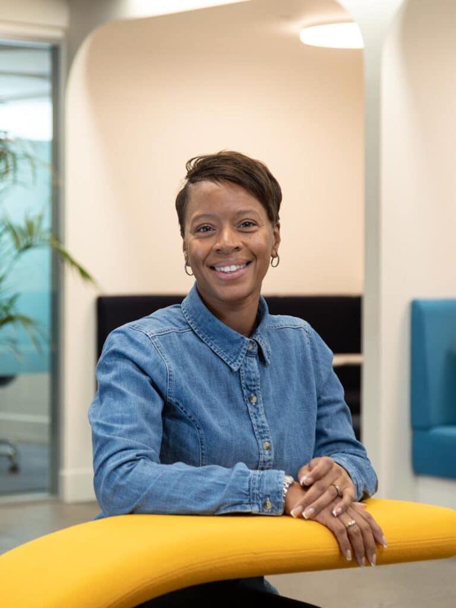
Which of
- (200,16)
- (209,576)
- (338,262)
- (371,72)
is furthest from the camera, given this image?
(338,262)

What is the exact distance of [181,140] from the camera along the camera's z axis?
22.3ft

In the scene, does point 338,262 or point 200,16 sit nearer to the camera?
point 200,16

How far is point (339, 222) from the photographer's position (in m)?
7.44

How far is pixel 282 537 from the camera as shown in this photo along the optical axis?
5.22ft

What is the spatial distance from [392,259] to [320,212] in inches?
89.6

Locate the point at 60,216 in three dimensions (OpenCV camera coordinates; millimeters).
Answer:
(-1018, -533, 6375)

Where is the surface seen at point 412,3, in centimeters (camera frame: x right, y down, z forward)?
(90, -146, 511)

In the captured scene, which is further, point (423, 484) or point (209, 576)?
point (423, 484)

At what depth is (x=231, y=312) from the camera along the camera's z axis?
189 centimetres

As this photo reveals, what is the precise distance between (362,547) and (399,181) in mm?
3696

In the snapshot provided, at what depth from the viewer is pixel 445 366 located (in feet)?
17.3

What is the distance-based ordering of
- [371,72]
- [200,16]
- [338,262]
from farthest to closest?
[338,262]
[200,16]
[371,72]

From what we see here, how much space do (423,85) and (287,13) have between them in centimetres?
107

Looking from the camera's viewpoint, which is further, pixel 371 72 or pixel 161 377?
pixel 371 72

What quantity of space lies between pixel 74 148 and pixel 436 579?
3.37 metres

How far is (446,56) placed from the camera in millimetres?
5387

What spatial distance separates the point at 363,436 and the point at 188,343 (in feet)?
11.4

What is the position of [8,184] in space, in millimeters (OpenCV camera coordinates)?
(-1309, -712, 6230)

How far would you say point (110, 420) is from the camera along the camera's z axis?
1.70 meters

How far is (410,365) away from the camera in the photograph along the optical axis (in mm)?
5230

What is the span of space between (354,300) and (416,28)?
244 centimetres

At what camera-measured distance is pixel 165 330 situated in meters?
1.80
